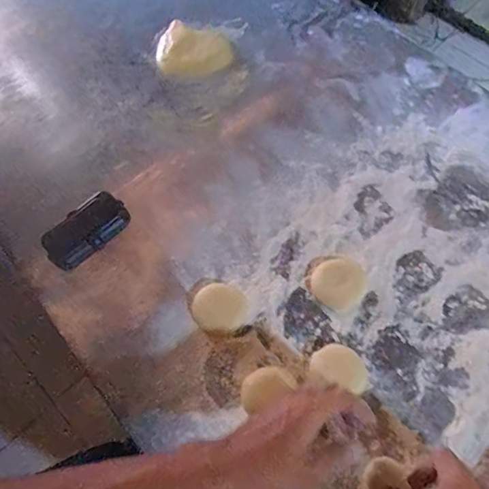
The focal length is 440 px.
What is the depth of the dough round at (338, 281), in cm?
50.5
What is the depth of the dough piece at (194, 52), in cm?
65.6
